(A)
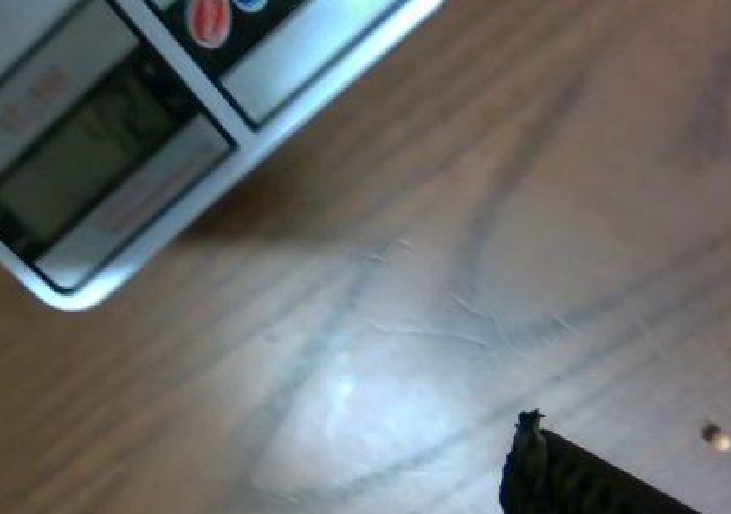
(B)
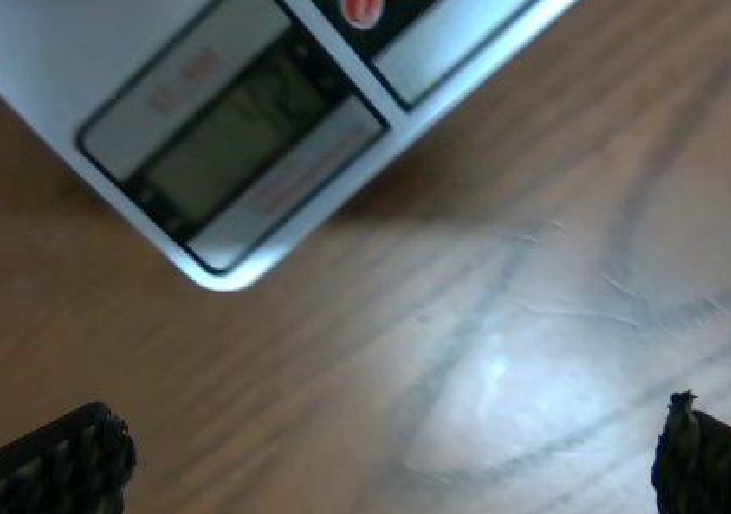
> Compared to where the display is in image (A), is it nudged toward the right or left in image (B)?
right
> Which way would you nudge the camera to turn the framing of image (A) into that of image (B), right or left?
left
